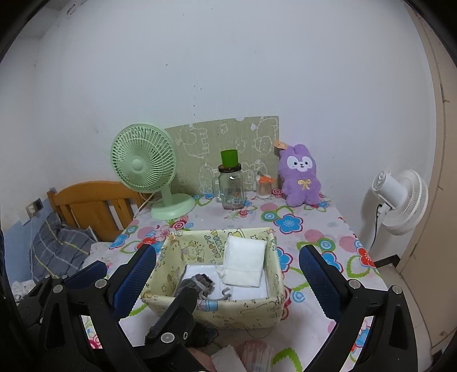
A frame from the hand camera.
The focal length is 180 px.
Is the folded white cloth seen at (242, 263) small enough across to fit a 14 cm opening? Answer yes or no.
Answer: Yes.
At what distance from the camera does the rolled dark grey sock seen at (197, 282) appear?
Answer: Approx. 27.5 cm.
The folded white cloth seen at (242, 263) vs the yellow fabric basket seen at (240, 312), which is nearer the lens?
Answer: The yellow fabric basket.
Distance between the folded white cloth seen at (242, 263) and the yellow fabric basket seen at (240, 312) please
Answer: Approx. 10.5 cm.
